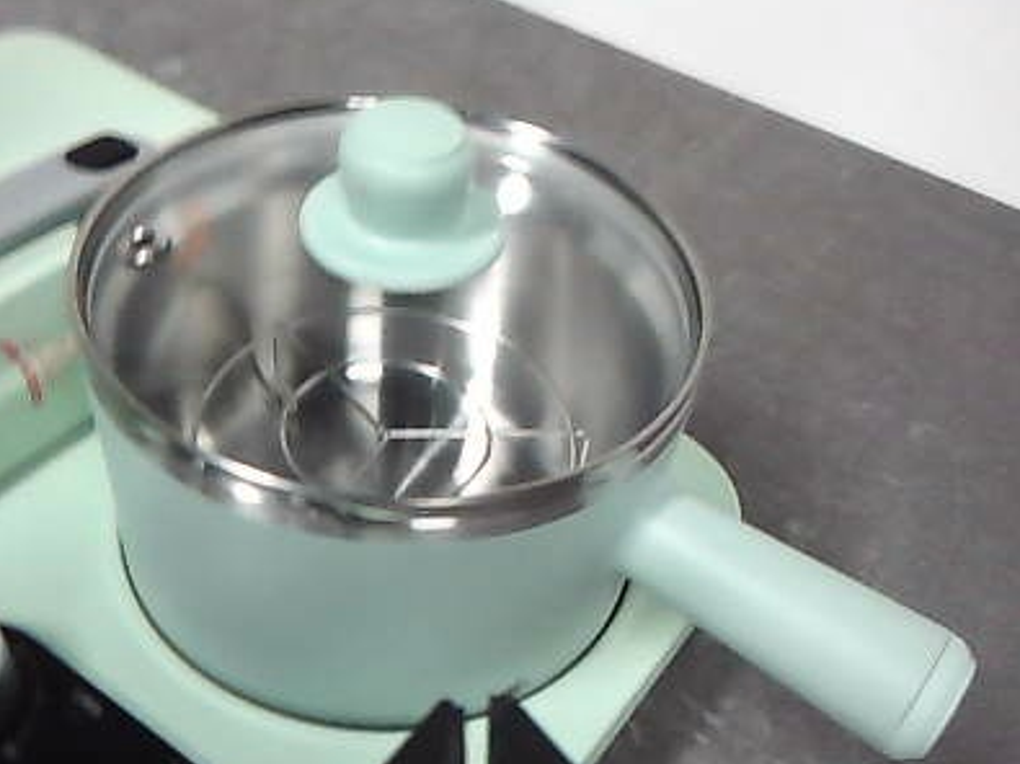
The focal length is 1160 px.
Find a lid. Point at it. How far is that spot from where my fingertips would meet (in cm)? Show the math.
Where the fingertips would meet: at (479, 737), depth ≈ 12.3 cm
Lid: at (251, 313), depth ≈ 31.9 cm
Forward = object depth - fingertip depth = 31.9 - 12.3 = 19.6 cm
Right of the fingertips ≈ -6.1 cm
Down from the fingertips ≈ -6.9 cm
Straight-line distance = √(forward² + right² + down²) = √(19.6² + (-6.1)² + (-6.9)²) = 21.7 cm
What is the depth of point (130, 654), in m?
0.310
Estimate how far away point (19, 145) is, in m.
0.406
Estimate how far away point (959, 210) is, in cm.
60.3
